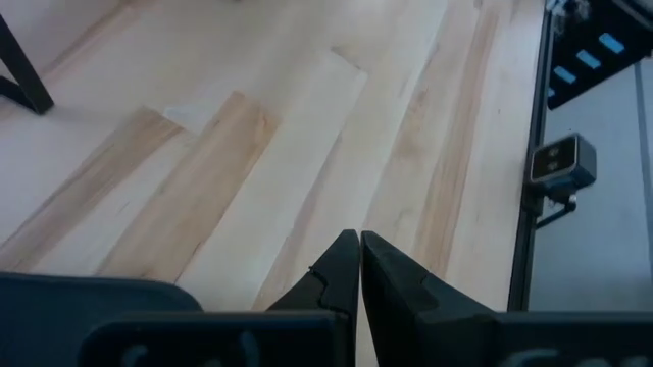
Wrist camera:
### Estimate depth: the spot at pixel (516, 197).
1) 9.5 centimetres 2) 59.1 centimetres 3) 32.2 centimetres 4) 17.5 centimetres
3)

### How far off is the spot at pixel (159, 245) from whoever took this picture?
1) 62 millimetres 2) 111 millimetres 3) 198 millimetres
3)

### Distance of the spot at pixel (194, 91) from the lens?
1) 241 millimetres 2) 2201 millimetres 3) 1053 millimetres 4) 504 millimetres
1)

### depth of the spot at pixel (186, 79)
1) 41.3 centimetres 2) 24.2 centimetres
2)

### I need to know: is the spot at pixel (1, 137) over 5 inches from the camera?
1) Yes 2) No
1)

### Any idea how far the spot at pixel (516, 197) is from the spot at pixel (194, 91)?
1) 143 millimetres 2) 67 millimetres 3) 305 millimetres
3)

